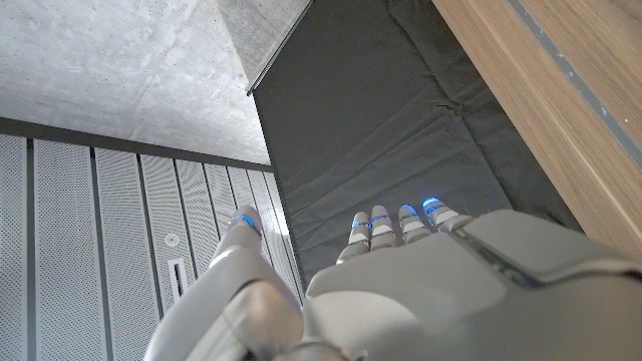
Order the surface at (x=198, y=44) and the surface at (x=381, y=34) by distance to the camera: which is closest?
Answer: the surface at (x=381, y=34)
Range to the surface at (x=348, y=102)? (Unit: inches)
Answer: approx. 33.8 in
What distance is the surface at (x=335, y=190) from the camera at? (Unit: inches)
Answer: approx. 35.0 in
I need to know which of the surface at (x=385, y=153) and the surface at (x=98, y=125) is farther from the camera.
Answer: the surface at (x=98, y=125)
